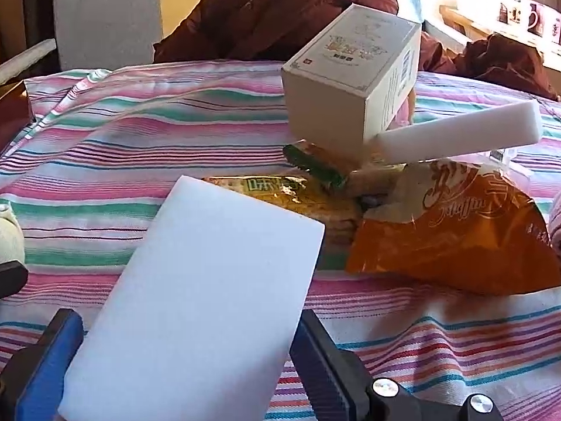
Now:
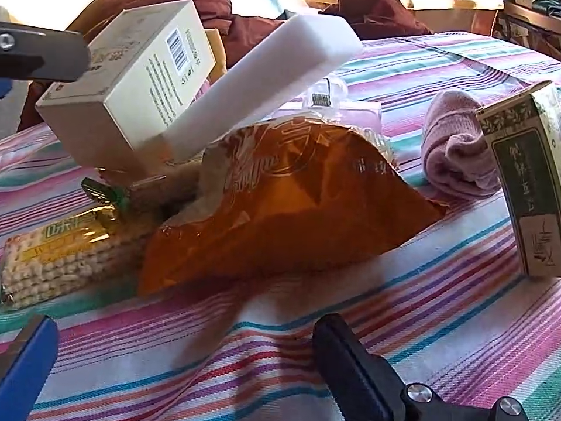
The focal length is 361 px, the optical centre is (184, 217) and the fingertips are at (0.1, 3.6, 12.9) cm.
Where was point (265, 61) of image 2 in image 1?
[494, 125]
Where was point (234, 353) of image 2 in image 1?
[421, 340]
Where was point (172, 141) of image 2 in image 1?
[388, 147]
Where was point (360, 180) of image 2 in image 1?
[525, 239]
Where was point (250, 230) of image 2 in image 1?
[453, 250]
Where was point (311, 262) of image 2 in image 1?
[471, 285]
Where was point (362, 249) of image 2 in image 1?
[505, 288]
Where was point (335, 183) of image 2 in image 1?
[513, 236]
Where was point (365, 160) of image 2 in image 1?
[534, 226]
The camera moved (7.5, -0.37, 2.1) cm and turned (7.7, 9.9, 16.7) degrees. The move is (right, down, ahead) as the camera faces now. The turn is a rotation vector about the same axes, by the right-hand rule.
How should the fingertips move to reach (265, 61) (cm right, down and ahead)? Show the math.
In image 1: (494, 125)
Lens distortion: too large to triangulate
Depth by eye ~ 12.3 cm
Right of the camera ~ 3.0 cm
Down from the camera ~ -5.8 cm
From the fingertips = (right, down, depth) - fingertips = (3.0, -5.8, 12.3) - (0.1, 3.6, 12.9) = (2.9, -9.4, -0.6) cm
Would the fingertips close on that exact spot? no
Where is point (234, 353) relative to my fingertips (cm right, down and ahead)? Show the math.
In image 1: (421, 340)
Lens distortion: too large to triangulate
Depth by eye ~ 11.1 cm
Right of the camera ~ 1.6 cm
Down from the camera ~ 4.4 cm
From the fingertips = (right, down, depth) - fingertips = (1.6, 4.4, 11.1) - (0.1, 3.6, 12.9) = (1.5, 0.8, -1.8) cm
Would the fingertips close on that exact spot? yes
